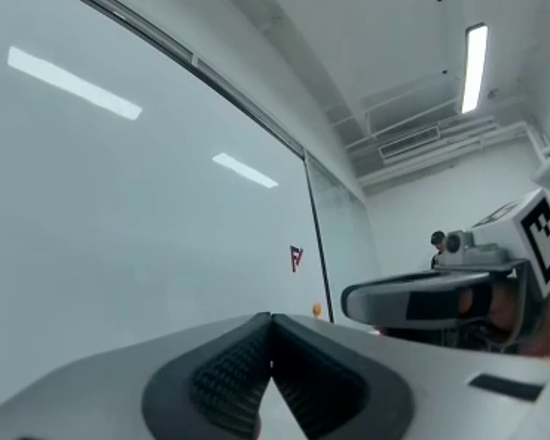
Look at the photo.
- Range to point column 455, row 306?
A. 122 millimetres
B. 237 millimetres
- A.
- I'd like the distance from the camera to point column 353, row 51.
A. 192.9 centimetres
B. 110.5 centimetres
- A.
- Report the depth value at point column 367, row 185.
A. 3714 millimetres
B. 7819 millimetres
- A.
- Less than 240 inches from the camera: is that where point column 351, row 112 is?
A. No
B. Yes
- B.
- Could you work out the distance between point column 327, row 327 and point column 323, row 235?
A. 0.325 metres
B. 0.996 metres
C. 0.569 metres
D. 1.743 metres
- D.
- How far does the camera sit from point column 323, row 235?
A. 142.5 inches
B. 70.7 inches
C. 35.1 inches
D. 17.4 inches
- B.
